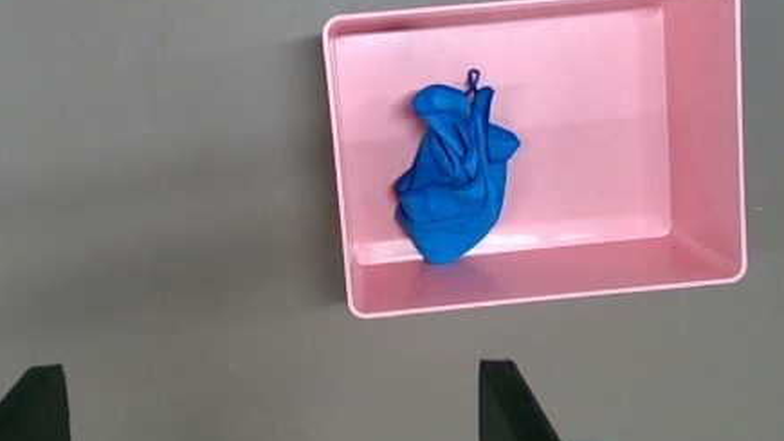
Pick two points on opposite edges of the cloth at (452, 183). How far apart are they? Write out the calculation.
Real size ≈ 18.0 cm
Opposite edges: (436, 263), (477, 71)
Size in the image = √((477 - 436)² + (263 - 71)²) = 196 px
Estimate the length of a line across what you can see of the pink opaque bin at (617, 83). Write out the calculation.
Real size ≈ 33.5 cm
Opposite edges: (337, 168), (740, 131)
Size in the image = √((740 - 337)² + (168 - 131)²) = 405 px
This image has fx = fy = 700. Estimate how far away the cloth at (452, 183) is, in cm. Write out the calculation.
Depth = focal length × real size / size in the image = 700 × 18.0 / 196 = 64.3 cm
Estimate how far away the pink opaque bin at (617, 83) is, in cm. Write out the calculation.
Depth = focal length × real size / size in the image = 700 × 33.5 / 405 = 57.9 cm
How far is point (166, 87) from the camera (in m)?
0.635
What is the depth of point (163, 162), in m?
0.644
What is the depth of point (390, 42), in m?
0.630
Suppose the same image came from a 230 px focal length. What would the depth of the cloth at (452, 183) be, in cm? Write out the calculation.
Depth = focal length × real size / size in the image = 230 × 18.0 / 196 = 21.1 cm
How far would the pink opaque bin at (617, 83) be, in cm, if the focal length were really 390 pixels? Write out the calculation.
Depth = focal length × real size / size in the image = 390 × 33.5 / 405 = 32.3 cm
